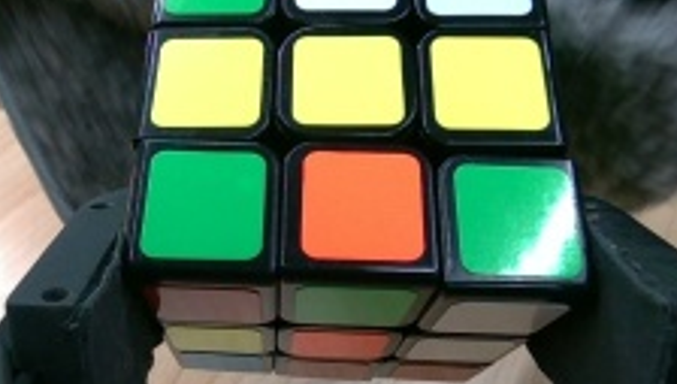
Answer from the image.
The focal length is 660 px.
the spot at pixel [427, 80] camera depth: 8.2 centimeters
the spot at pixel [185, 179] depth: 7.4 centimeters
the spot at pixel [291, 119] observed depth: 7.9 centimeters
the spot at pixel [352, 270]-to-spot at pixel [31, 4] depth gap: 6.9 centimeters
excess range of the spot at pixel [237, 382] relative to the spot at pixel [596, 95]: 10.5 centimeters
